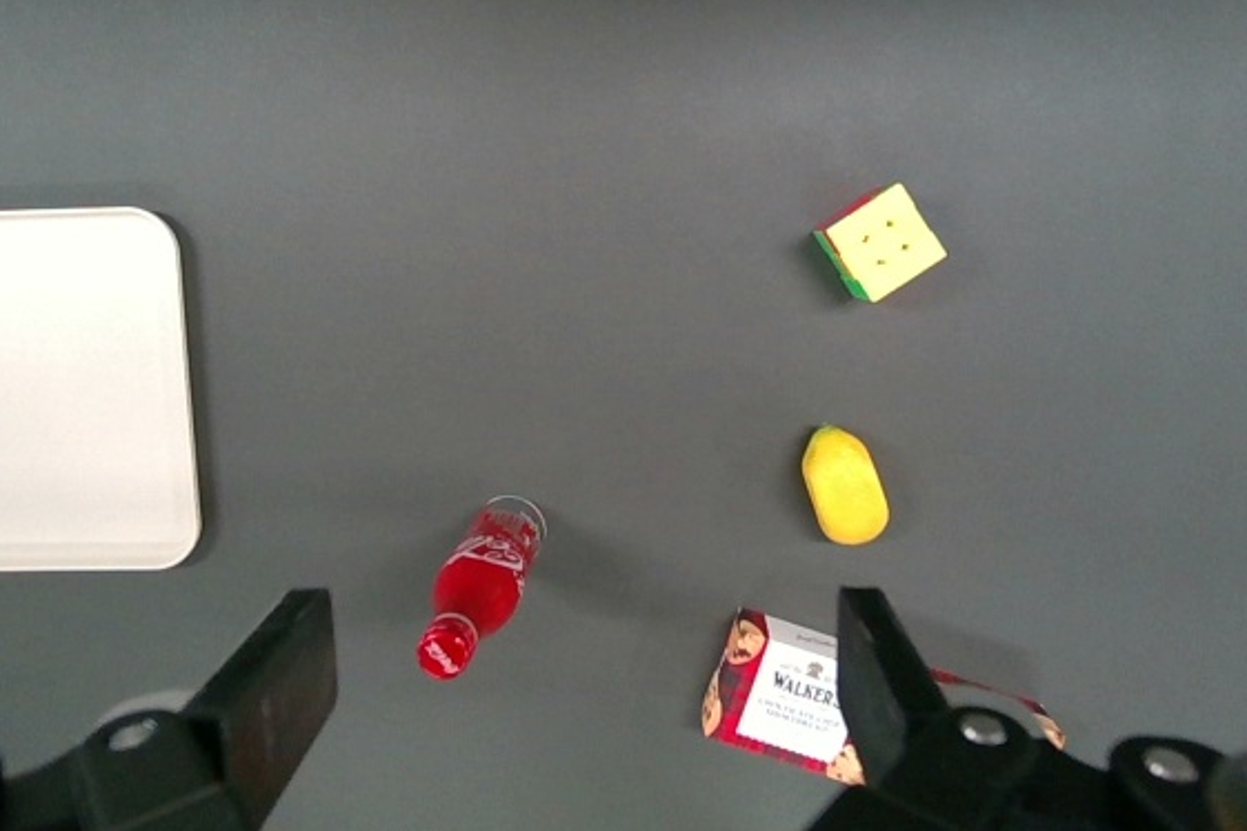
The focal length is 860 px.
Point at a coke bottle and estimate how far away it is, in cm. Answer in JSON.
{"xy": [479, 585], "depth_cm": 50.0}
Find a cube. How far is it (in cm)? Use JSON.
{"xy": [879, 243], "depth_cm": 54.8}
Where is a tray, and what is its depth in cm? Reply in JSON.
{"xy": [50, 376], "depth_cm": 62.9}
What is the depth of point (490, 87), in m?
0.60
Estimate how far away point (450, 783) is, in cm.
65.1
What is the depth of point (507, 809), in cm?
65.1
